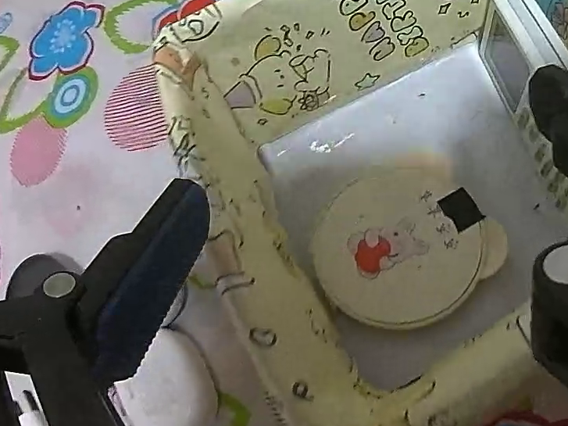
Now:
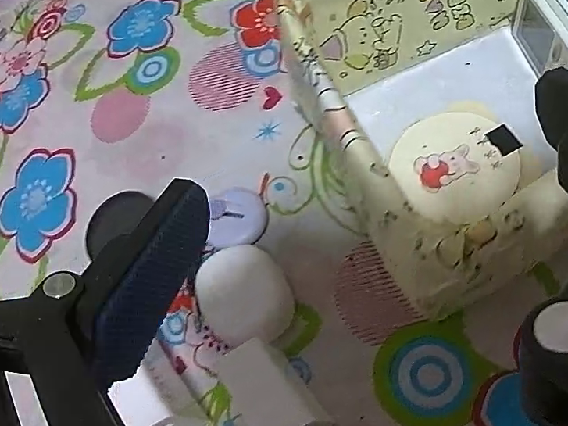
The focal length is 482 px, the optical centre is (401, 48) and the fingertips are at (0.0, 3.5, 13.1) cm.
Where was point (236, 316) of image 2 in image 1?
[156, 413]
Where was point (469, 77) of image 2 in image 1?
[425, 111]
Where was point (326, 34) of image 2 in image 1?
[230, 82]
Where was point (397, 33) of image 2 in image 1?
[325, 70]
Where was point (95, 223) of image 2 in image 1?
[14, 284]
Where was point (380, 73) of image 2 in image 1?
[309, 114]
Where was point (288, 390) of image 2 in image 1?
out of view
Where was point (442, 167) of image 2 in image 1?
[382, 246]
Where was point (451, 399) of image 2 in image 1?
out of view
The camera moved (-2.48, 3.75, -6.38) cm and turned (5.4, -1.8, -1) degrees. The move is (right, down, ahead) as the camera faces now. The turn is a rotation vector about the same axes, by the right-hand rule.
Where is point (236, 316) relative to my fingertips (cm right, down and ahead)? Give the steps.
Same point in image 1: (156, 413)
Lens distortion: too large to triangulate
Estimated depth ≈ 18.9 cm
Right of the camera ≈ -7.7 cm
Down from the camera ≈ 12.5 cm
Offset = (right, down, depth) − fingertips = (-7.7, 12.5, 18.9) − (0.0, 3.5, 13.1) = (-7.7, 9.0, 5.8) cm
Would closing now pinch that exact spot? no
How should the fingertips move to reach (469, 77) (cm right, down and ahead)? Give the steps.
Same point in image 1: (425, 111)
Lens distortion: small
With the camera's turn undone = (425, 111) rotated by (-5.4, 1.8, 1) degrees = (439, 159)
Parallax in y = 159 − 77 = 82 px
Pixels from centre = 159 − 48 = 111 px
Depth = (focal length × move down − pixels from centre × move ahead) / parallax = (482 × 3.75 − 111 × (-6.38)) / 82 = (1807.5 − (-708.18)) / 82 = 2515.68 / 82 = 30.7 cm
Right of the camera = (x − centre x) × depth / focal length = (469 − 401) × 30.7 / 482 = 4.3 cm
Down from the camera = (y − centre y) × depth / focal length = (77 − 48) × 30.7 / 482 = 1.8 cm
Offset = (right, down, depth) − fingertips = (4.3, 1.8, 30.7) − (0.0, 3.5, 13.1) = (4.3, -1.7, 17.6) cm
Would closing now pinch that exact spot? no
